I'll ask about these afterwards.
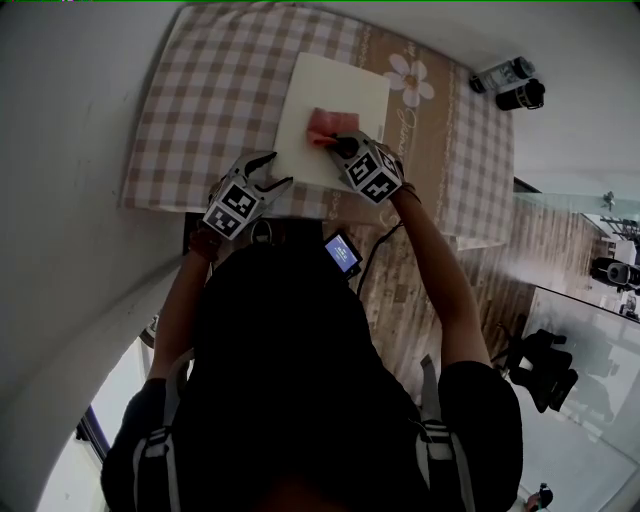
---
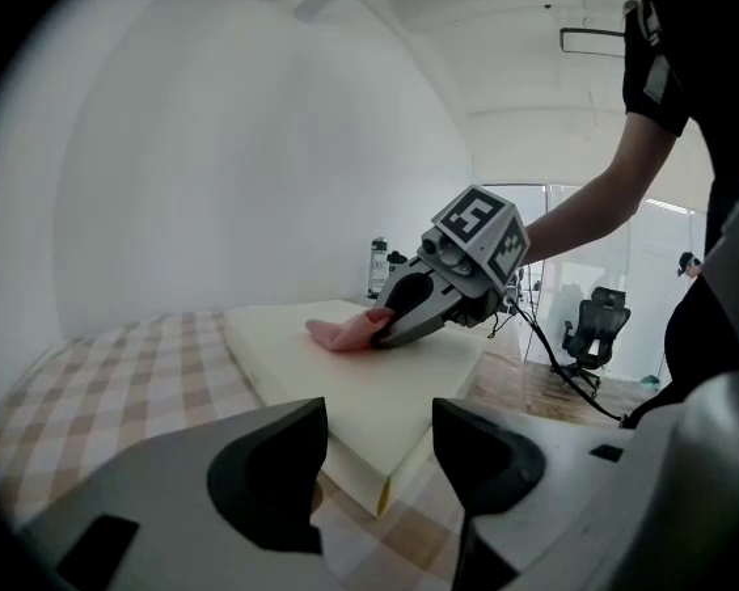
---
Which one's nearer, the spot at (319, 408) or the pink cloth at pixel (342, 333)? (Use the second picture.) the spot at (319, 408)
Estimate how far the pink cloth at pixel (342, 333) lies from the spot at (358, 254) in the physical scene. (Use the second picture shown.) ~722 mm
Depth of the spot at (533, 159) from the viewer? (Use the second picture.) ~1832 mm
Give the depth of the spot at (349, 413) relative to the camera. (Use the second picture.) ~105 mm
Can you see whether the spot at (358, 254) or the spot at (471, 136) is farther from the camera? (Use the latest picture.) the spot at (471, 136)
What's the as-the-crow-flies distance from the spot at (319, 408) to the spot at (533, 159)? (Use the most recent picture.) ~3380 mm
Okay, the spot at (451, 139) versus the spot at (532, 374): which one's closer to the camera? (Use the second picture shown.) the spot at (451, 139)
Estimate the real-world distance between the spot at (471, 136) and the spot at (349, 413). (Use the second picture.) ~3056 mm
